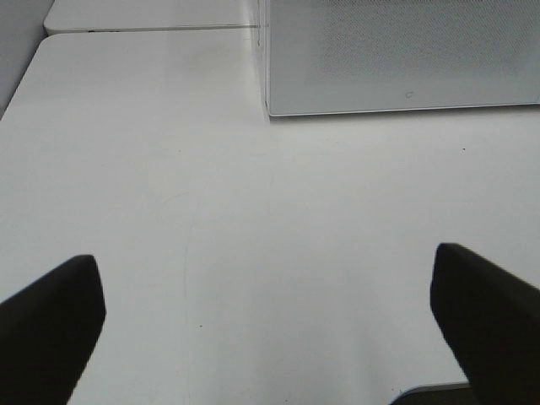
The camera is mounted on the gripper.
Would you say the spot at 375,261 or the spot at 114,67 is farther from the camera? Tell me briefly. Farther: the spot at 114,67
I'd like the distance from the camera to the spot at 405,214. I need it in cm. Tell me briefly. Depth: 44.4 centimeters.
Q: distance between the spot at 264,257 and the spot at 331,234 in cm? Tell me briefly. 7.3 centimeters or so.
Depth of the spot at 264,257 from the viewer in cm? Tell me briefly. About 41.1 centimeters from the camera.
